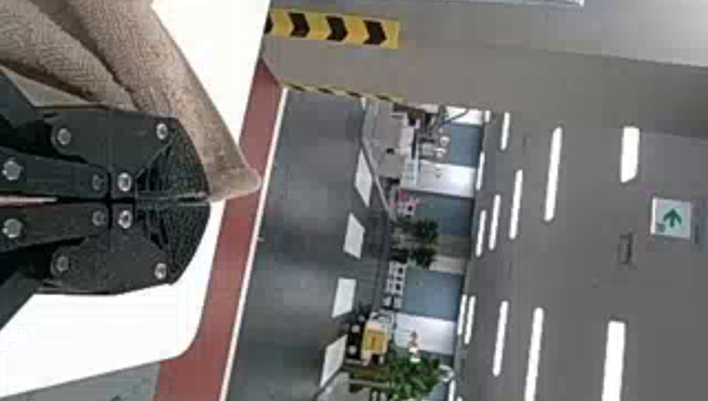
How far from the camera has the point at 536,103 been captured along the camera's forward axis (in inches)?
105.38

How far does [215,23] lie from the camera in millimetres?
509

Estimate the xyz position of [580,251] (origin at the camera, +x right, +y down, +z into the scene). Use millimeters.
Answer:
(2364, 530, 4910)

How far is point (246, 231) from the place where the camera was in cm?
296.6

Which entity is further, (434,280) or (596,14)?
(434,280)

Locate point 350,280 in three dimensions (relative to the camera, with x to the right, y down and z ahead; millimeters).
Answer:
(-44, 1271, 7691)

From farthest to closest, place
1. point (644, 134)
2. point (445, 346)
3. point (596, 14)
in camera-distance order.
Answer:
1. point (445, 346)
2. point (644, 134)
3. point (596, 14)

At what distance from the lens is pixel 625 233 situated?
3.844 meters

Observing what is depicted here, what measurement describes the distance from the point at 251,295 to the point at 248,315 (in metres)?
0.133

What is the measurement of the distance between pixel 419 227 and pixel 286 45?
1260.8 centimetres

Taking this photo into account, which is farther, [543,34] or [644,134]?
[644,134]

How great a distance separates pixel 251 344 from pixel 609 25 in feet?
9.497

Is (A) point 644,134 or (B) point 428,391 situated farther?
(B) point 428,391

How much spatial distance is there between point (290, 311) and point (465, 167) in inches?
425.64

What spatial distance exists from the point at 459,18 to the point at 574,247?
3743 millimetres

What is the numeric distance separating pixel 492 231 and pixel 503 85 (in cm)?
873.2

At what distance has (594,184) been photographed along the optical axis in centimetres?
479.4

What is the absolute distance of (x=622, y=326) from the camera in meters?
3.636

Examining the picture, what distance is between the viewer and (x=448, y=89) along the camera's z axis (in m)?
2.704

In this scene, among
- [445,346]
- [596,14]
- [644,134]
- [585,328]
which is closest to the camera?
[596,14]

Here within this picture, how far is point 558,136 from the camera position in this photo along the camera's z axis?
6442 millimetres

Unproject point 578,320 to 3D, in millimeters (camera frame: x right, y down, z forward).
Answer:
(2224, 1183, 4665)

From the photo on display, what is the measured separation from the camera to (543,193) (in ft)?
22.543
